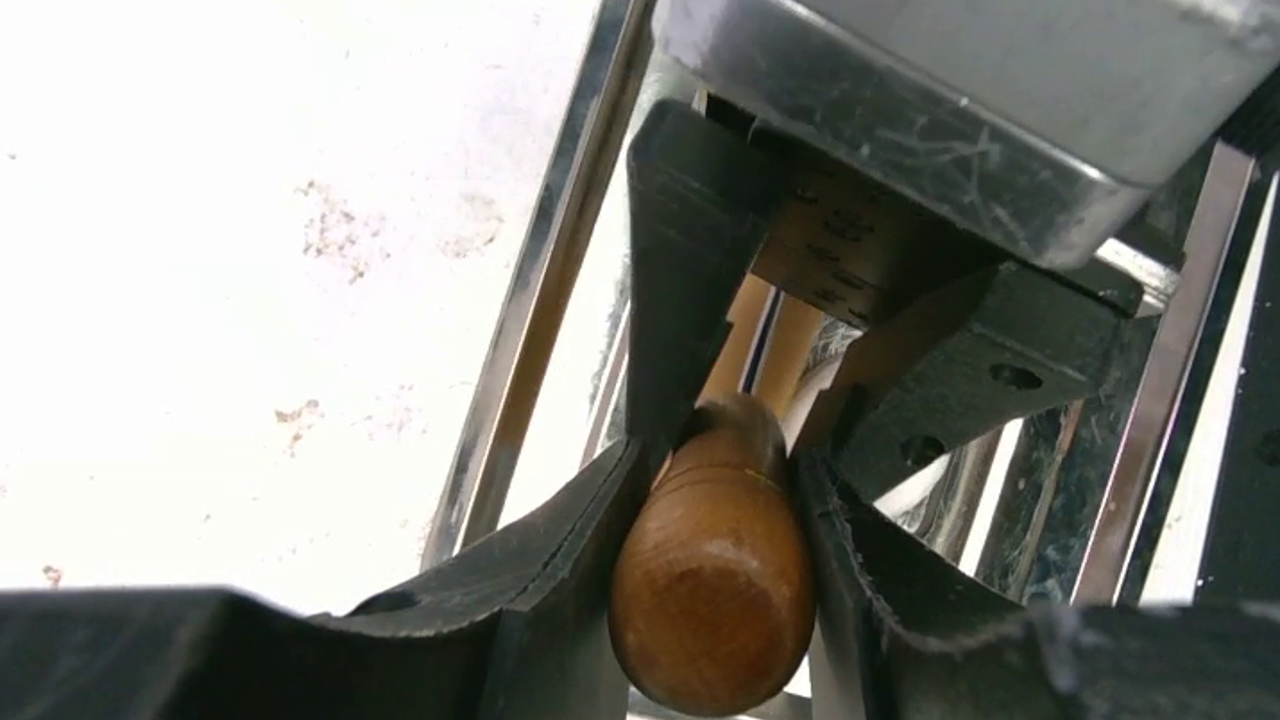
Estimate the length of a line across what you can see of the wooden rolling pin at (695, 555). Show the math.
Actual size ≈ 2.4 cm
Opposite edges: (620, 555), (806, 555)
Apparent size = 806 - 620 = 186 px
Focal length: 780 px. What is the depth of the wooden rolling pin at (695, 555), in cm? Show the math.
Distance from the camera = focal length × actual size / apparent size = 780 × 2.4 / 186 = 10.1 cm
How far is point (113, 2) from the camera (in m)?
0.260
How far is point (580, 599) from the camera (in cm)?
9.5
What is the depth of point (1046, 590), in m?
0.305
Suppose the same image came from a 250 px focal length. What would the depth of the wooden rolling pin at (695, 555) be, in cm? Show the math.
Distance from the camera = focal length × actual size / apparent size = 250 × 2.4 / 186 = 3.2 cm
